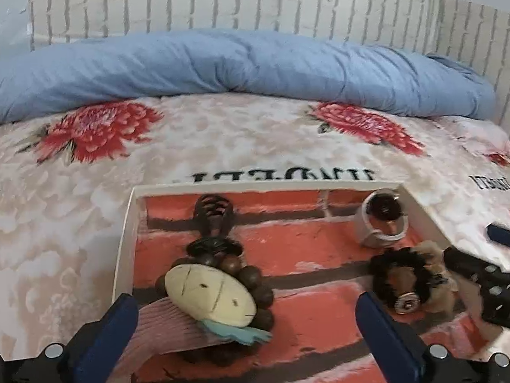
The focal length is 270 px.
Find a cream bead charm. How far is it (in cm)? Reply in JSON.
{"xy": [208, 295], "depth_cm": 14.8}
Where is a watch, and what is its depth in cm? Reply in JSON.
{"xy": [380, 215], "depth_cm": 28.7}
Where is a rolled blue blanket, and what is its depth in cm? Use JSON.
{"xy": [202, 67], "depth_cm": 51.6}
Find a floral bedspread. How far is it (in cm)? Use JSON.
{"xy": [30, 227], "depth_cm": 22.7}
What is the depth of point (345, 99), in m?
0.610
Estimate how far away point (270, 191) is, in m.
0.279
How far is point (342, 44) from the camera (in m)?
0.662
